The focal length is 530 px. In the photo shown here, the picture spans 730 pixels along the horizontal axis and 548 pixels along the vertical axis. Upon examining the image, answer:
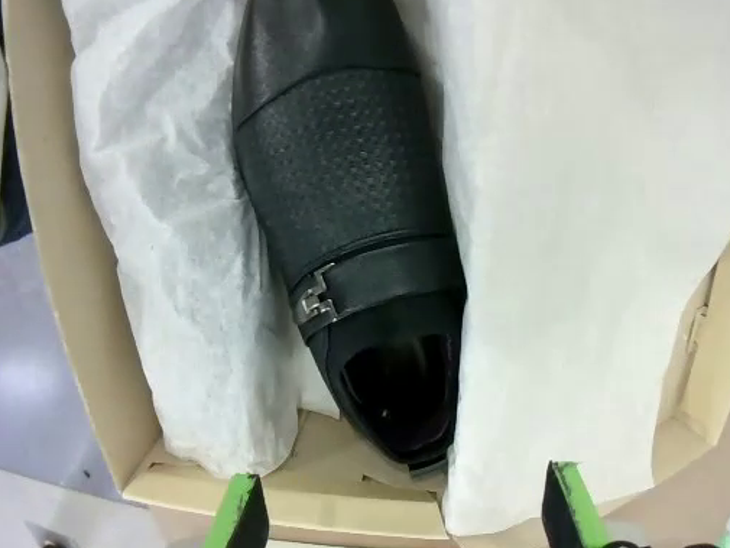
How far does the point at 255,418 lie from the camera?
25.2 centimetres

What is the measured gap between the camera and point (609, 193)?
0.171 m

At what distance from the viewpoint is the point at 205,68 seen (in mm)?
191

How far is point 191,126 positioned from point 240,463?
0.171 metres

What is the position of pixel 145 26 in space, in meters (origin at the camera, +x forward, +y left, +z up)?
(0.180, 0.085, 0.099)

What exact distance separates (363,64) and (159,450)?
239 mm

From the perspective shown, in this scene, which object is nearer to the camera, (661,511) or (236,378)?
(236,378)

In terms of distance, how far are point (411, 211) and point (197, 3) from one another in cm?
11.4

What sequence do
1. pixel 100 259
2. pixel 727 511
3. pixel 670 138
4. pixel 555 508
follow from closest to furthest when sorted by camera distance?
pixel 555 508 → pixel 670 138 → pixel 100 259 → pixel 727 511

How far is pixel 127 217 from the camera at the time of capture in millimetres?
214

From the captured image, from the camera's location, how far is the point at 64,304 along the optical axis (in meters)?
0.227

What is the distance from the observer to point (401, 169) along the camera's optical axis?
171 millimetres

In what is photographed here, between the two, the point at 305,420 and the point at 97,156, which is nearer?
the point at 97,156

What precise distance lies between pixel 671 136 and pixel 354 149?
0.378 feet

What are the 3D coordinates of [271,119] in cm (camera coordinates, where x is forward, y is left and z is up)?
(17.2, 3.1, 5.3)

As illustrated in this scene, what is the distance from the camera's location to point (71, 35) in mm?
189

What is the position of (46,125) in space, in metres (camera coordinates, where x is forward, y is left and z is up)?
(0.206, 0.145, 0.071)

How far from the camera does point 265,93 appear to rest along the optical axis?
0.557 feet

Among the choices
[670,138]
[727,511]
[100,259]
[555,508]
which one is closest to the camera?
[555,508]

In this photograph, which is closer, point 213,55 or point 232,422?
point 213,55

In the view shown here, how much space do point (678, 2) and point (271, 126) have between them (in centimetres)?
14.7

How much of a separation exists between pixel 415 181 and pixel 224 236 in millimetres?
88

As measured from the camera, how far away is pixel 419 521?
0.239 m
